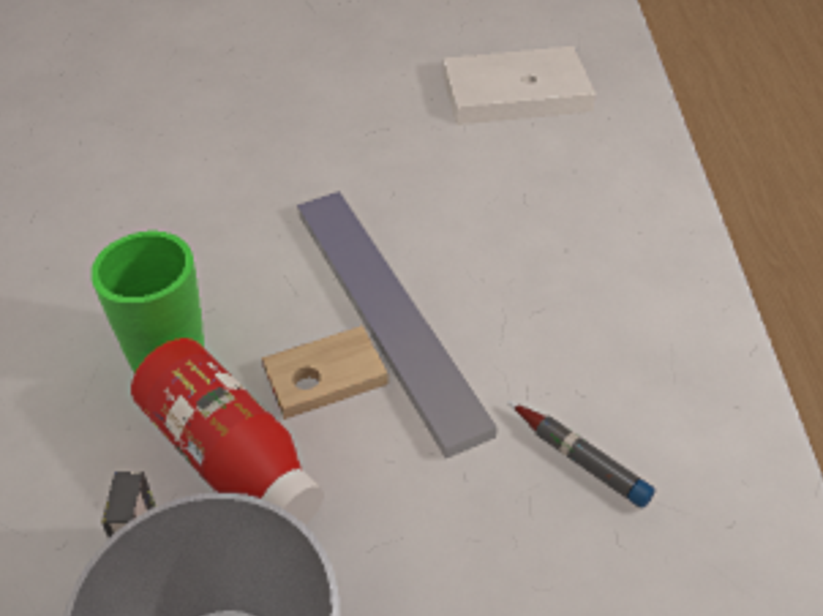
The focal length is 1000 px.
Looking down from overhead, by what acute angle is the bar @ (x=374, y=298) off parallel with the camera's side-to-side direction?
Roughly 64 deg.
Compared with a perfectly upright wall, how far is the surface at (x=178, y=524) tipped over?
Roughly 13 deg.
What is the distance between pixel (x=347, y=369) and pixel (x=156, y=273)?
Roughly 12.2 cm.
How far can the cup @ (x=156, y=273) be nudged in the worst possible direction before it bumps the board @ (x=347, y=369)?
Roughly 3.6 cm.
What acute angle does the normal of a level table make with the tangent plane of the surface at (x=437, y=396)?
Roughly 89 deg.
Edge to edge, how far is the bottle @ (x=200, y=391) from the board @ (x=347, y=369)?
Roughly 1.5 cm.
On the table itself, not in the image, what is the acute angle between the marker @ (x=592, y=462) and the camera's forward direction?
Roughly 46 deg.
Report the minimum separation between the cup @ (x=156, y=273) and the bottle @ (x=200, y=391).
Roughly 0.6 cm.
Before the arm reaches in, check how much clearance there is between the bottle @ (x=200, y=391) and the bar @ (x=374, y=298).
Roughly 7.1 cm.
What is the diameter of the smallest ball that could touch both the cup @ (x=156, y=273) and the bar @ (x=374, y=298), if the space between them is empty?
Roughly 9.0 cm.
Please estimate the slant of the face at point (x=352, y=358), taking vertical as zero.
Roughly 90 deg.
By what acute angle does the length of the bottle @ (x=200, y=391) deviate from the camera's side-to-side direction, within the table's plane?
Roughly 47 deg.
